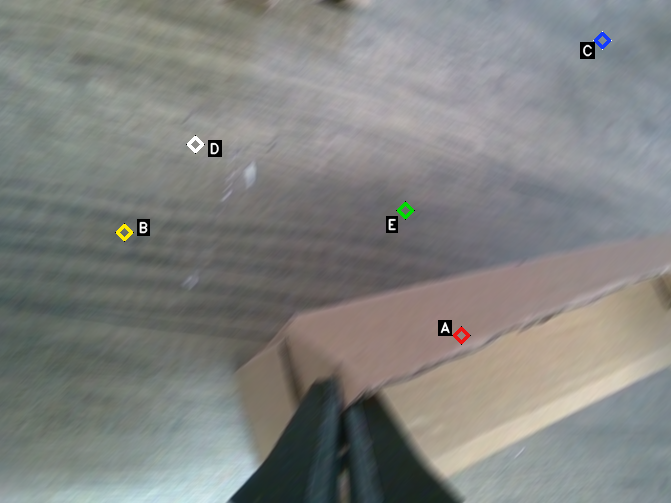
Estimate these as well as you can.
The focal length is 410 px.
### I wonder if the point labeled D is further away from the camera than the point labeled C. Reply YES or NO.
NO

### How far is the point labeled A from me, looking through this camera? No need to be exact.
10 centimetres, roughly.

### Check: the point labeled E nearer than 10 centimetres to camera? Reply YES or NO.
NO

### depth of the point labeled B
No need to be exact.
The depth is 19 centimetres.

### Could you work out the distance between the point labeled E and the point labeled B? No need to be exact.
Best guess: 15 centimetres.

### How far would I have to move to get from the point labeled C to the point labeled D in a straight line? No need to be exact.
Roughly 39 centimetres.

